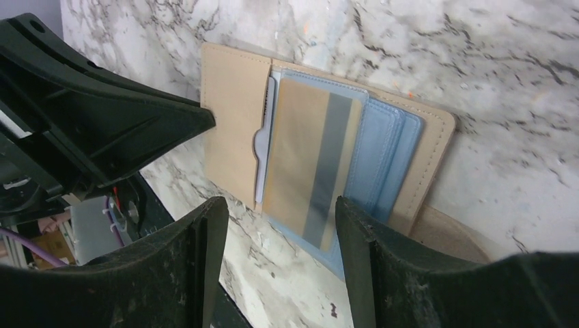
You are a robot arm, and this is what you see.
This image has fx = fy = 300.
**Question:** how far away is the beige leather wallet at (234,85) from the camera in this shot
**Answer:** 0.187 m

